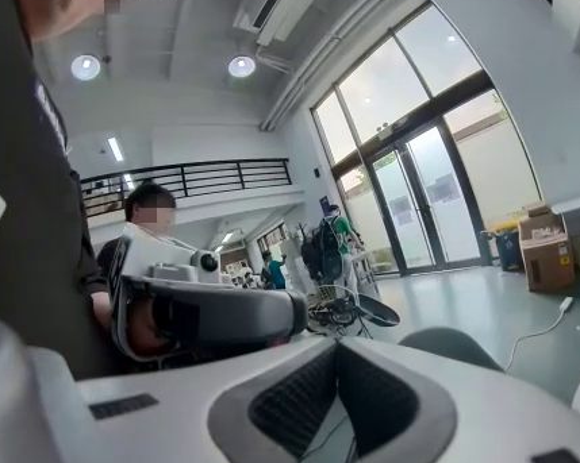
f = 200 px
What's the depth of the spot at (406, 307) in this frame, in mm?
Around 2233 millimeters.
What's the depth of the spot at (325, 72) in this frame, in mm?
Around 3719 millimeters.
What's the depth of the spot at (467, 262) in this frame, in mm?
Around 2362 millimeters.
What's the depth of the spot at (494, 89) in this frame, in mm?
Around 1576 millimeters.
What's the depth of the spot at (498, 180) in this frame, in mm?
Around 1826 millimeters.
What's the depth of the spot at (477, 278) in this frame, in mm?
Around 1938 millimeters.
